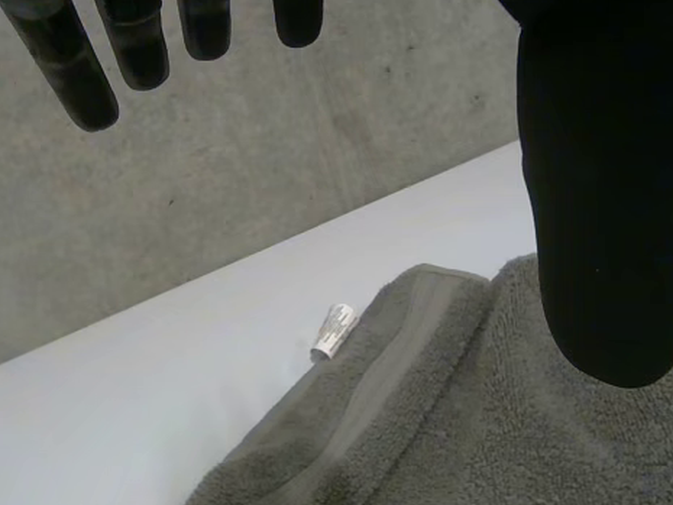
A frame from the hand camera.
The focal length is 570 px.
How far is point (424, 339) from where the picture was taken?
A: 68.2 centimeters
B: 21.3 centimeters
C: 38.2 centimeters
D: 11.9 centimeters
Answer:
C: 38.2 centimeters
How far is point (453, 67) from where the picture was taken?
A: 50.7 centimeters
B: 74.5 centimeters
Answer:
B: 74.5 centimeters
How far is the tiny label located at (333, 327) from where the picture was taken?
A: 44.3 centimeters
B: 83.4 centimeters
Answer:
A: 44.3 centimeters
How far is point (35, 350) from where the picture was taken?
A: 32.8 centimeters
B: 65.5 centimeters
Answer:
B: 65.5 centimeters
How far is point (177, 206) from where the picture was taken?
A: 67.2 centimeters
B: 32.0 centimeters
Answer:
A: 67.2 centimeters
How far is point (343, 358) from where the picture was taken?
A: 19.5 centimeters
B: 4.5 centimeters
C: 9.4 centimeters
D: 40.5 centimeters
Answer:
D: 40.5 centimeters
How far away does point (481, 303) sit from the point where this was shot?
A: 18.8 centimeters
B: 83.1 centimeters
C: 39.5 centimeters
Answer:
C: 39.5 centimeters
